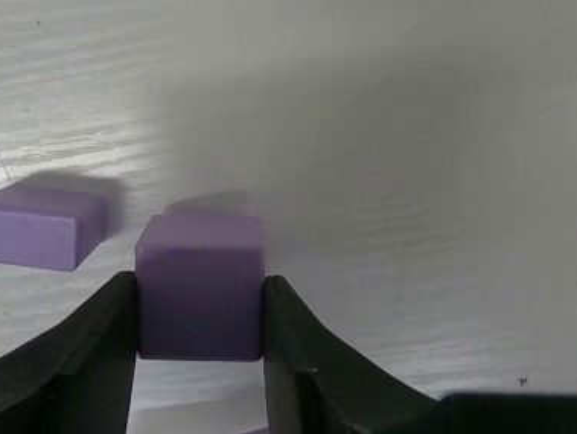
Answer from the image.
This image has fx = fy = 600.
The spot at 172,303 and the spot at 481,332 differ in depth, and the closer of them is the spot at 172,303.
Judging by eye, the spot at 206,60 is 6.3 inches from the camera.
The z-distance from the camera to the spot at 194,279 is 5.4 inches.
The distance from the camera to the spot at 385,378 is 3.4 inches.
Between the spot at 385,378 and the spot at 194,279, the distance is 2.5 inches.
